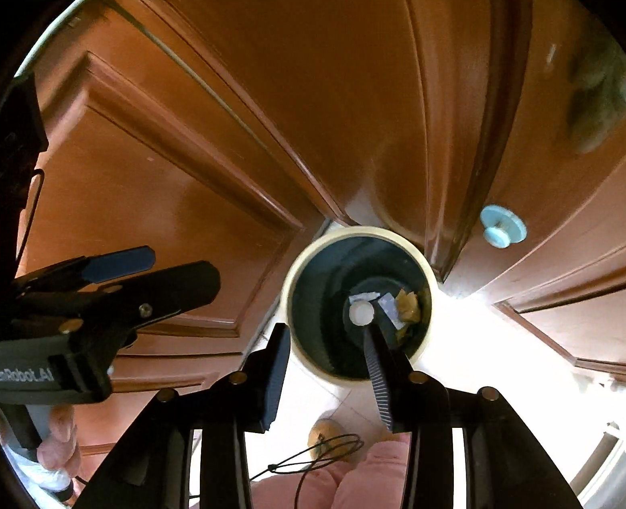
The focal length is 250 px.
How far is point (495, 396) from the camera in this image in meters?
0.056

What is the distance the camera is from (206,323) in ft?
1.745

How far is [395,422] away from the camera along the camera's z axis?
0.065m

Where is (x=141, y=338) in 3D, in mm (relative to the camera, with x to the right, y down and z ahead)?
(-312, 147, 352)

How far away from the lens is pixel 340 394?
57.4cm

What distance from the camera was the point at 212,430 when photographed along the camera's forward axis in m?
0.051

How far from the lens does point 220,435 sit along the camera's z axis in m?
0.050

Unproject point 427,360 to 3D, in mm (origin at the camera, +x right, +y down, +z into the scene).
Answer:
(279, 256, 522)

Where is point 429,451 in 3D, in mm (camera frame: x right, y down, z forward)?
(29, 49, 43)

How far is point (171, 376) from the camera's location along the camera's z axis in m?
0.459

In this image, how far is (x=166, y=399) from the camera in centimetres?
6.3

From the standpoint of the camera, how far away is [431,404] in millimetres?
58
